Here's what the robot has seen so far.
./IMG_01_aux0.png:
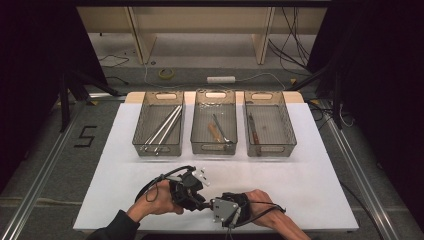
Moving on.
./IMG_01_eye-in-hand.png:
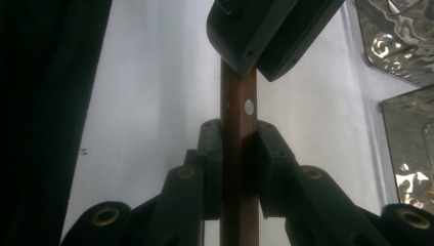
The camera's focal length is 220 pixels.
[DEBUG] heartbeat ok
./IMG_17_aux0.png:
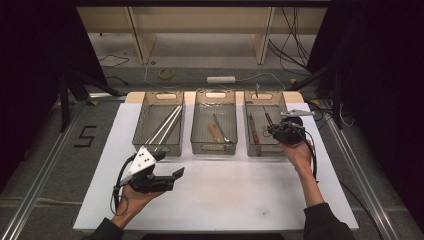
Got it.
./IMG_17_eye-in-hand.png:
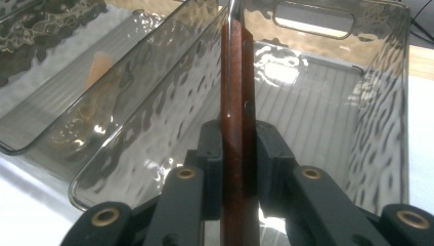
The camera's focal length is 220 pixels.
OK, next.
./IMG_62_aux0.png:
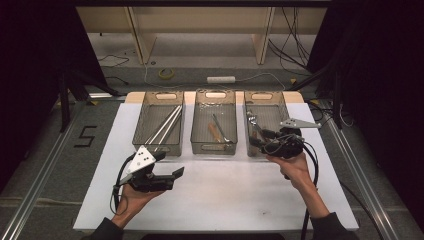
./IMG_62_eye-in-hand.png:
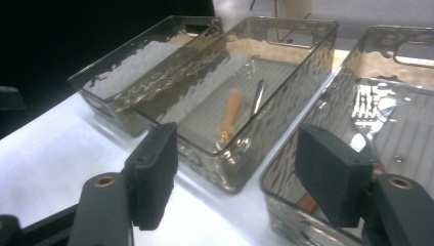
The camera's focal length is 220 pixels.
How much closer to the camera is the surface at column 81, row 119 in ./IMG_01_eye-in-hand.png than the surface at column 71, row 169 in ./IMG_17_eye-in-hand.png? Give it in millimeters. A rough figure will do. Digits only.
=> 60
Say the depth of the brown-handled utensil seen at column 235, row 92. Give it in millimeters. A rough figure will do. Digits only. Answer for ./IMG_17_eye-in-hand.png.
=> 80
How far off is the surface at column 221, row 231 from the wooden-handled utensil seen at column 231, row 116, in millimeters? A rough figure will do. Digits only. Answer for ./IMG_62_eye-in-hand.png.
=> 150
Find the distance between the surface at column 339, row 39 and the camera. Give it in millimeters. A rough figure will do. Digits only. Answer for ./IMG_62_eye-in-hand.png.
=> 1632
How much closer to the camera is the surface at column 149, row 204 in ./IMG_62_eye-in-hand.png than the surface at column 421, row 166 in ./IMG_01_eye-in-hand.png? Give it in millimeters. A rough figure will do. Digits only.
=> 115
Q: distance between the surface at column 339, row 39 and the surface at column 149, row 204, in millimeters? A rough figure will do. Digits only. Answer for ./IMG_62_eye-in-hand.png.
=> 1928
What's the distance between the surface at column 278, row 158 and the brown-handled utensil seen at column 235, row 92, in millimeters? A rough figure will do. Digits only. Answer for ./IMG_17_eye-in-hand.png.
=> 29
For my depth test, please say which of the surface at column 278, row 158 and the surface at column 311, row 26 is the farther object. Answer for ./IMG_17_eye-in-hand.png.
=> surface at column 311, row 26
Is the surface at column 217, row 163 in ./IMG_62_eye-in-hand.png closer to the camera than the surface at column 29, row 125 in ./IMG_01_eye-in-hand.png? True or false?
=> False
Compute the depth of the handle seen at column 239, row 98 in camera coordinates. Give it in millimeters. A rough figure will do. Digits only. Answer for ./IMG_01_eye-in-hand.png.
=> 76
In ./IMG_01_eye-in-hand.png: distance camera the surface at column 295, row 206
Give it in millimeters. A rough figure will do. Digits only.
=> 61
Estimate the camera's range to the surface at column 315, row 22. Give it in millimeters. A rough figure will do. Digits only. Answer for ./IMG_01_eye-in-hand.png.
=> 66
